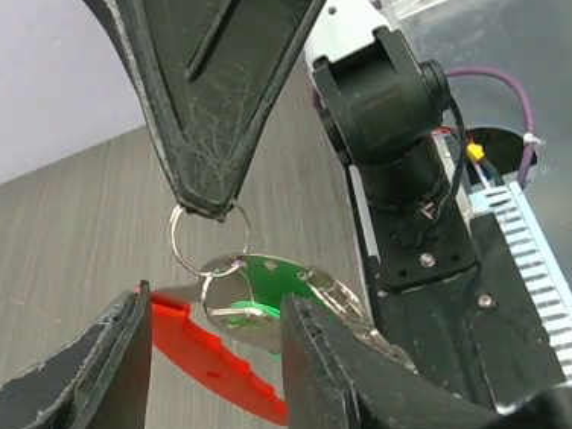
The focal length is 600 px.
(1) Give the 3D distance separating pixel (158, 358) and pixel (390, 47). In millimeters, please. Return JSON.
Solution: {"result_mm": 315}
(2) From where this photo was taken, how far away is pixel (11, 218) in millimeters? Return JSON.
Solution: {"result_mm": 755}
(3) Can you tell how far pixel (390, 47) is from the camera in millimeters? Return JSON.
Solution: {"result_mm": 412}
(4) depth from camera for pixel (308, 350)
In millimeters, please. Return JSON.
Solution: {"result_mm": 108}
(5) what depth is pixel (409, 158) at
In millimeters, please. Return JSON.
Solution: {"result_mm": 461}
